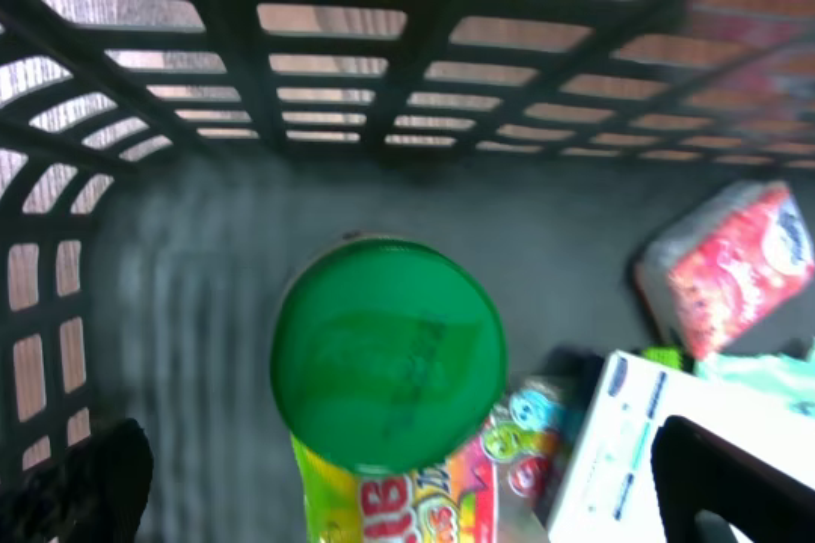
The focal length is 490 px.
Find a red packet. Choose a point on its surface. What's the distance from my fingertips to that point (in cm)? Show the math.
Where the fingertips would meet: at (400, 446), depth ≈ 9.5 cm
Red packet: at (729, 264), depth ≈ 21.5 cm
Ahead = object depth - fingertip depth = 21.5 - 9.5 = 12.0 cm
Right of the fingertips ≈ 14.5 cm
Down from the fingertips ≈ -3.7 cm
Distance = sqrt(ahead^2 + right^2 + down^2) = sqrt(12.0^2 + 14.5^2 + (-3.7)^2) = 19.2 cm
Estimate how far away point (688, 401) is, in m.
0.195
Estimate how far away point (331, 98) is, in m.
0.138
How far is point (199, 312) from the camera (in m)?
0.205
